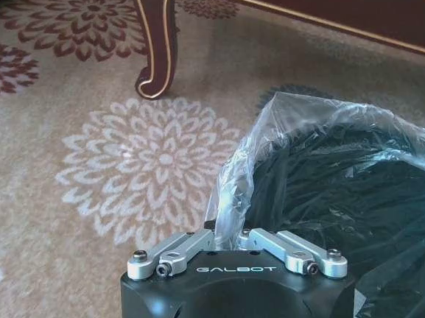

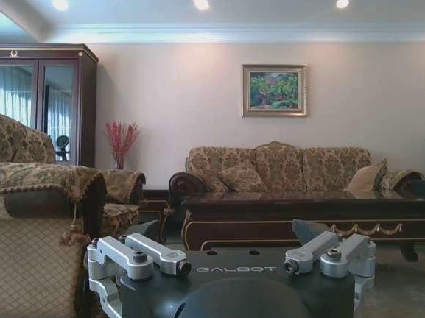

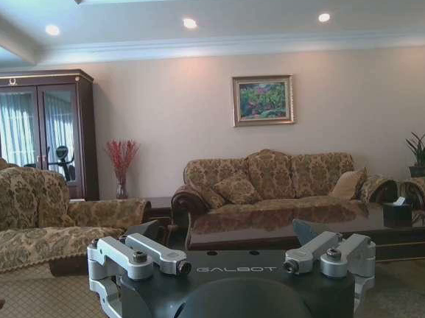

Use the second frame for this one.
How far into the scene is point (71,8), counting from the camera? 3219 mm
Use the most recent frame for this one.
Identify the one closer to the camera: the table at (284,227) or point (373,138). the table at (284,227)
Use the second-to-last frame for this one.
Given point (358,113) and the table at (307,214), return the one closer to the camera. the table at (307,214)
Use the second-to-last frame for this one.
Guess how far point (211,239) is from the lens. 1385 mm
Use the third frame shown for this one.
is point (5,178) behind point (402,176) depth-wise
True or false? false
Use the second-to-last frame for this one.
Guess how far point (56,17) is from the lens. 3384 mm
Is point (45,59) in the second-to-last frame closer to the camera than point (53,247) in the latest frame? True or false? false
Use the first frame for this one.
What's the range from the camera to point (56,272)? 485 mm
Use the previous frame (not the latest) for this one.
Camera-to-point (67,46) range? 3105 mm
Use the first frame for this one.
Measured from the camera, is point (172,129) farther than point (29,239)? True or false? true
